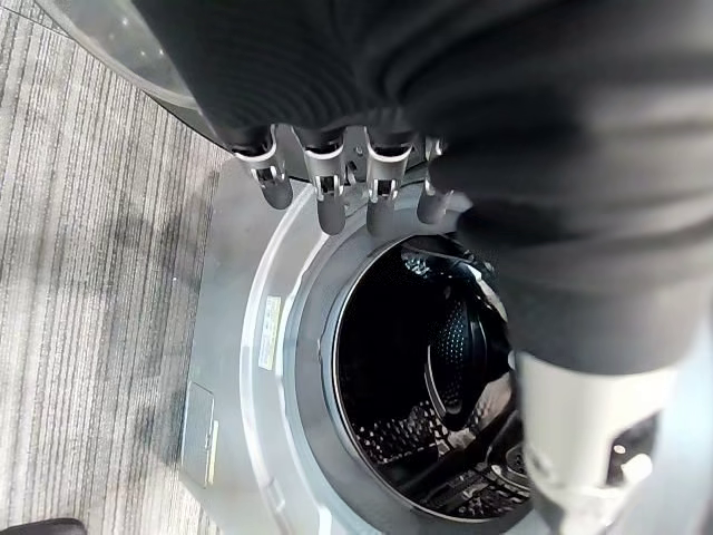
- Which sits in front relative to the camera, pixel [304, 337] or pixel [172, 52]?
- Pixel [172, 52]
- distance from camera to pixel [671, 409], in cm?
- 18.2 centimeters
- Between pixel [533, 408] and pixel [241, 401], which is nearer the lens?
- Pixel [533, 408]
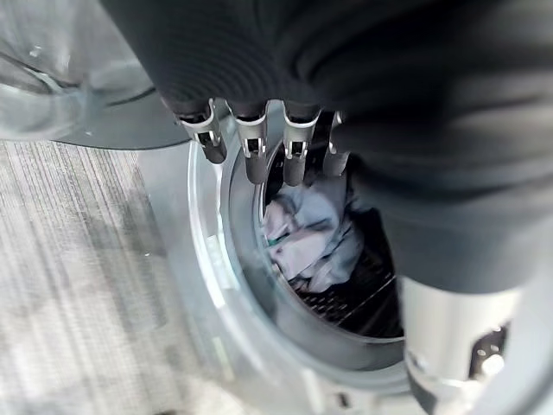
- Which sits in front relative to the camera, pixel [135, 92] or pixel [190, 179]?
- Pixel [135, 92]
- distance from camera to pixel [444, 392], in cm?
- 8.5 centimeters
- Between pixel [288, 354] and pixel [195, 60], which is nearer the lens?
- Pixel [195, 60]
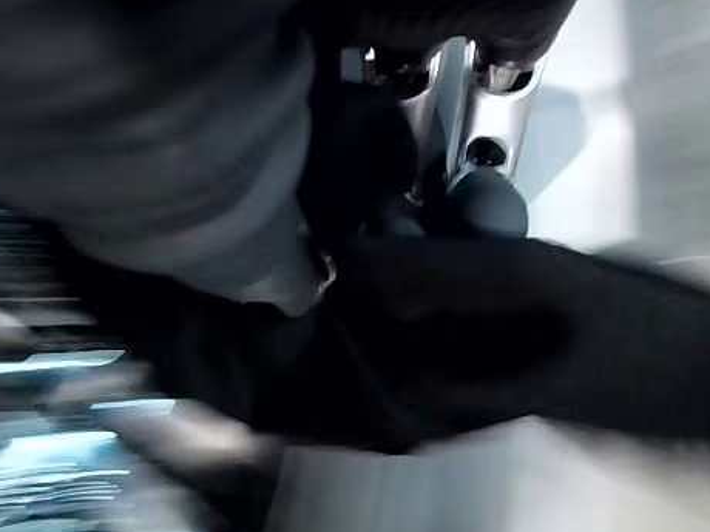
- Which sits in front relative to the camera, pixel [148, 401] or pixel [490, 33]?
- Pixel [490, 33]
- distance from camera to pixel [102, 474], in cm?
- 16.1 centimeters
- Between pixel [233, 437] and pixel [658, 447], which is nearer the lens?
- Pixel [658, 447]
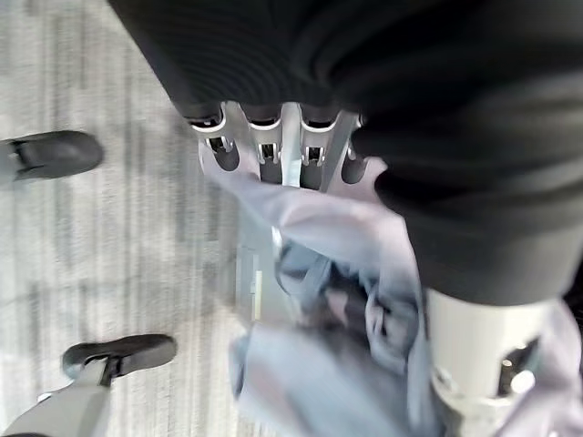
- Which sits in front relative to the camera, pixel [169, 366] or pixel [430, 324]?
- Pixel [430, 324]
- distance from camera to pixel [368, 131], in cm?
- 6.3 centimeters
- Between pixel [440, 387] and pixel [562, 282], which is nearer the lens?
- Pixel [562, 282]
